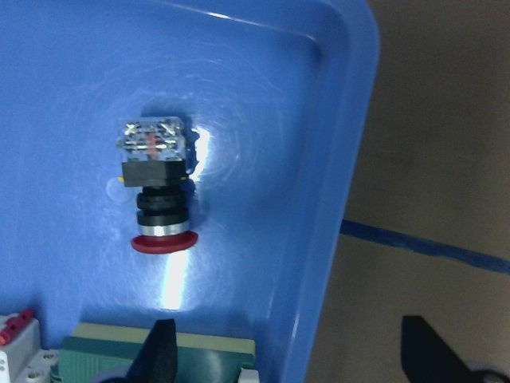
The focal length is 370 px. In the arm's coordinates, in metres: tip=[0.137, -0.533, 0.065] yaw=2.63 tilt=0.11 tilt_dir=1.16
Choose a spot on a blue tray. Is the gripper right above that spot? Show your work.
Blue tray: pixel (269, 77)
Spot straight below the gripper: (275, 261)
Gap right in the picture: about -0.003 m
Gap up in the picture: about 0.110 m
Picture right, in the arm's axes = (cos(yaw), sin(yaw)) = (cos(2.63), sin(2.63)) = (-0.872, 0.490)
Picture up, in the arm's axes = (-sin(yaw), cos(yaw)) = (-0.490, -0.872)
Move = gap right * picture right + gap up * picture up = -0.003 * (-0.872, 0.490) + 0.110 * (-0.490, -0.872) = (-0.051, -0.097) m
Goal = tip + move = (0.137, -0.533) + (-0.051, -0.097) = (0.086, -0.630) m
Distance to move = sqrt((-0.051)^2 + (-0.097)^2) = 0.110 m
Lined up (within 0.02 m)? 0.110 >= 0.02, so no
